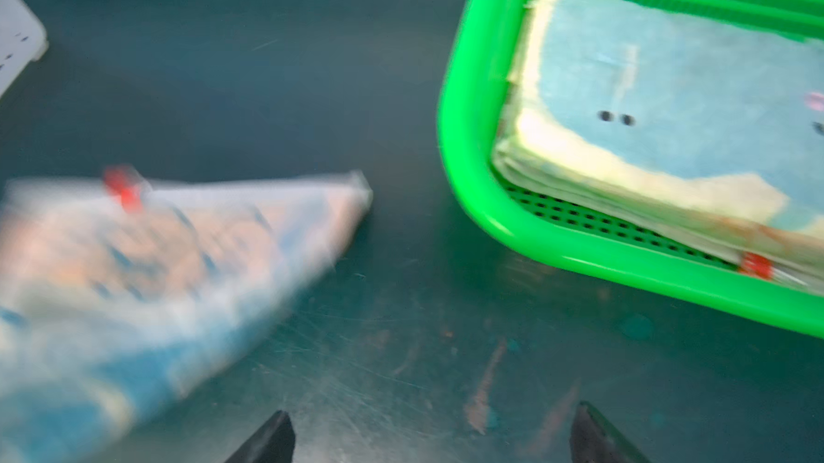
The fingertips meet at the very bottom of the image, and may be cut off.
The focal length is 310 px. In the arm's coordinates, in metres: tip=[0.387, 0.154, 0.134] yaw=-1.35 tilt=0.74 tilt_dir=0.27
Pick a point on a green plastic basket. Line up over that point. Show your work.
Green plastic basket: at (636, 259)
Spot straight below the gripper: (424, 379)
Offset right in the image ≈ 0.093 m
Offset up in the image ≈ 0.055 m
Image right, in the arm's axes = (cos(yaw), sin(yaw)) = (cos(-1.35), sin(-1.35)) = (0.219, -0.976)
Image up, in the arm's axes = (-sin(yaw), cos(yaw)) = (0.976, 0.219)
Move = offset right * image right + offset up * image up = 0.093 * (0.219, -0.976) + 0.055 * (0.976, 0.219) = (0.074, -0.079) m
Goal = tip + move = (0.387, 0.154) + (0.074, -0.079) = (0.461, 0.075) m
Distance to move = sqrt(0.074^2 + (-0.079)^2) = 0.108 m
Lined up to begin with (within 0.02 m)? 0.108 >= 0.02, so no
